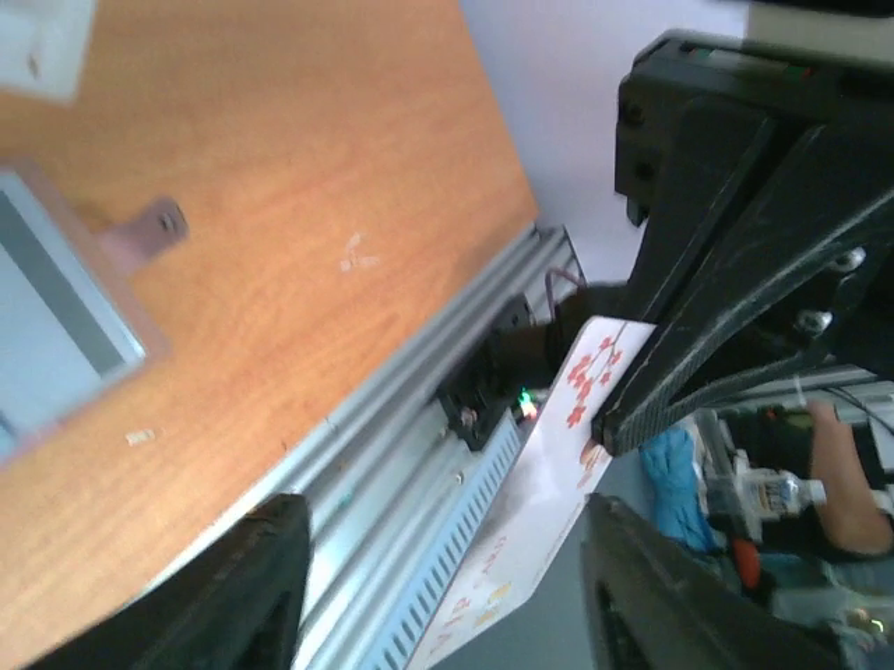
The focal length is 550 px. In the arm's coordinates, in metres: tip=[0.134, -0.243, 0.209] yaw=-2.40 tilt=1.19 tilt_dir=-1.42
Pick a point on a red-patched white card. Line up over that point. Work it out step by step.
Red-patched white card: at (560, 468)
Where the gripper would land: (7, 545)
Offset right in the picture ≈ 0.023 m
Offset up in the picture ≈ 0.012 m
Picture right, in the arm's axes = (cos(yaw), sin(yaw)) = (cos(-2.40), sin(-2.40)) = (-0.737, -0.675)
Picture up, in the arm's axes = (-sin(yaw), cos(yaw)) = (0.675, -0.737)
Move = offset right × picture right + offset up × picture up = 0.023 × (-0.737, -0.675) + 0.012 × (0.675, -0.737) = (-0.009, -0.024) m
New position = tip + move = (0.134, -0.243) + (-0.009, -0.024) = (0.125, -0.267) m
Length of the move = √((-0.009)² + (-0.024)²) = 0.026 m
Lined up before the move (within 0.02 m)? 0.026 ≥ 0.02, so no
